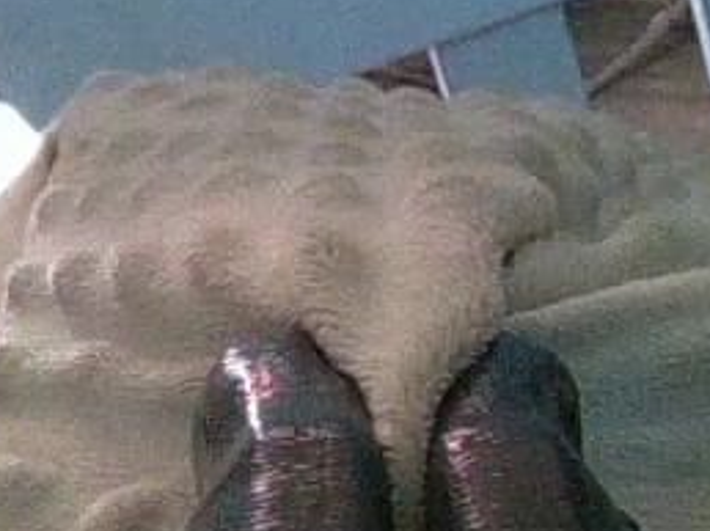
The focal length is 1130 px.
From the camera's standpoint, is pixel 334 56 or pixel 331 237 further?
pixel 334 56

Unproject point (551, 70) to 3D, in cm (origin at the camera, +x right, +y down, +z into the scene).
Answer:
(6.2, -6.2, 36.5)

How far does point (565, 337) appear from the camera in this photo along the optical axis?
0.117m

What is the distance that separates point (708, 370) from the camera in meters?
0.114

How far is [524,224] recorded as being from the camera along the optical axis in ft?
0.414

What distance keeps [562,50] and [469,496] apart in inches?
12.13

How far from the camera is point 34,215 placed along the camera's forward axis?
0.162 metres

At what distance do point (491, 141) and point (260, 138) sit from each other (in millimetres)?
33

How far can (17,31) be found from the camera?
1.149ft

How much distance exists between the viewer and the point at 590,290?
12.8cm

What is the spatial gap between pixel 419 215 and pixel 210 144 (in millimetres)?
57

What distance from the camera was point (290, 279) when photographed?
0.107m

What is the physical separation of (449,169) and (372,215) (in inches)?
0.67

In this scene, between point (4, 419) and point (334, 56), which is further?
point (334, 56)

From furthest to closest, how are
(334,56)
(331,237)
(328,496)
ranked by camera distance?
(334,56), (331,237), (328,496)

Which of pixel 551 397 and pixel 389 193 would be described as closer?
pixel 551 397

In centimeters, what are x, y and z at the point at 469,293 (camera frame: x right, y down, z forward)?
(1.0, 0.2, 9.6)

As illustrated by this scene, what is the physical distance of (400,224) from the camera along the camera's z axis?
114 millimetres

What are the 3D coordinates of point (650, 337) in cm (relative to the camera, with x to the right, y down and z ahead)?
(3.0, 0.7, 11.7)

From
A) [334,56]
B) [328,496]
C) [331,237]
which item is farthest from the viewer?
[334,56]

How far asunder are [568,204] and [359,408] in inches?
2.89

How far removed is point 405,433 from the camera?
81 mm

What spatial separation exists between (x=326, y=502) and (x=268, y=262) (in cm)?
4.7
